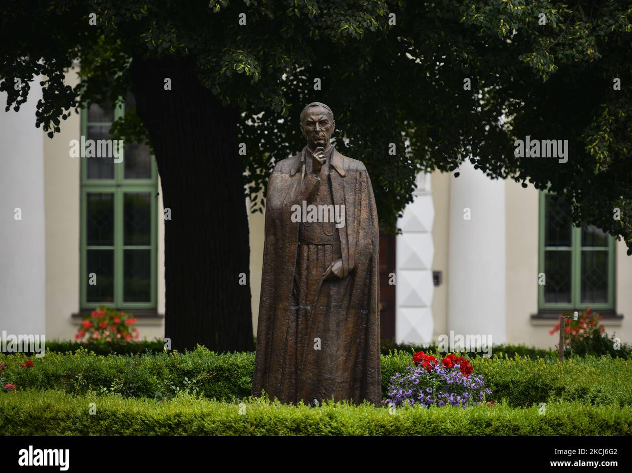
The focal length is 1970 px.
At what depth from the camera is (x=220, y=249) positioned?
24939mm

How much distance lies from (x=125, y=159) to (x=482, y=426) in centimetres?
2545

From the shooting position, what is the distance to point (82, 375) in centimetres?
2053

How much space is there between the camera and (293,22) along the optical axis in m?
21.5

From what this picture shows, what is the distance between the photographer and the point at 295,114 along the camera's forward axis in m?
26.3

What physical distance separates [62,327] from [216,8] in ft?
68.7

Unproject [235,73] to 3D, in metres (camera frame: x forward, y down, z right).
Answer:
(21.85, -1.81, -0.89)

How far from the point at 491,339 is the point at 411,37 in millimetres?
14646

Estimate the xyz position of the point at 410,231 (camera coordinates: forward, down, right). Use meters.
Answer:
(39.90, -0.10, 1.90)

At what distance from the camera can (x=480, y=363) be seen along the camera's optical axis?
21575 mm

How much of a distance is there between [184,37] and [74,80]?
64.9 ft

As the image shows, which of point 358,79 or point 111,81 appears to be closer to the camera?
point 358,79

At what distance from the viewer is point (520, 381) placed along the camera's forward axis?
2039 centimetres

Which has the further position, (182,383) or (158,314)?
(158,314)

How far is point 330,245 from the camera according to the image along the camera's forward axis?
1686 centimetres

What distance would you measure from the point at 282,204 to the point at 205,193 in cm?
816

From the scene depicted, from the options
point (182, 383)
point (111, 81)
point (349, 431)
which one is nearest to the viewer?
point (349, 431)

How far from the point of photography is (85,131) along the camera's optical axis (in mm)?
40537

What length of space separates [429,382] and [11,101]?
7.66 meters

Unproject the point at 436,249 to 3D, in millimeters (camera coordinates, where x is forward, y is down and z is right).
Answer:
(41185, 271, 2507)

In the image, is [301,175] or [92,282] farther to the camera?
[92,282]

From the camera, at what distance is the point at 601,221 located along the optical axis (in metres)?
24.0

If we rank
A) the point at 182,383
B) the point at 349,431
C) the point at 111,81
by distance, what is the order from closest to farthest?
the point at 349,431 → the point at 182,383 → the point at 111,81
